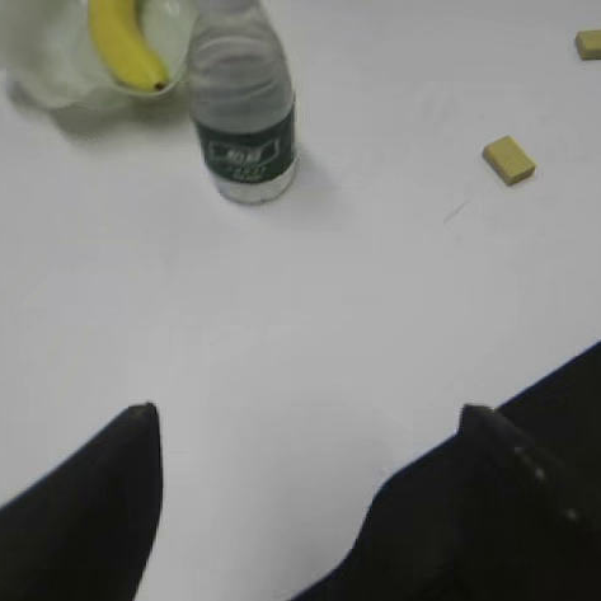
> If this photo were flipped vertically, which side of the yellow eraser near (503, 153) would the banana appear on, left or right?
Left
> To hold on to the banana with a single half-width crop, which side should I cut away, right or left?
Right
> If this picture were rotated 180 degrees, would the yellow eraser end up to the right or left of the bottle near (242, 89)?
Left
